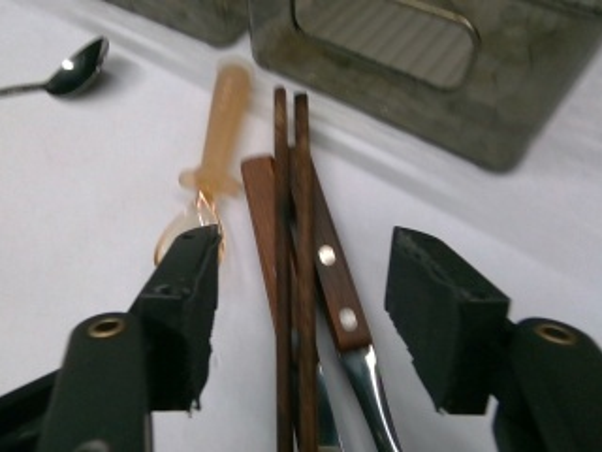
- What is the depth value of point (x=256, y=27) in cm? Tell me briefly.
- The z-distance from the camera to point (x=256, y=27) is 21.1 centimetres.
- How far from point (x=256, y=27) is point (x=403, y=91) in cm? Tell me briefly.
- The vector from point (x=403, y=91) to point (x=256, y=27) has a length of 8.4 centimetres.
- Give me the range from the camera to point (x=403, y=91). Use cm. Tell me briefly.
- Point (x=403, y=91) has a depth from the camera of 18.6 centimetres.
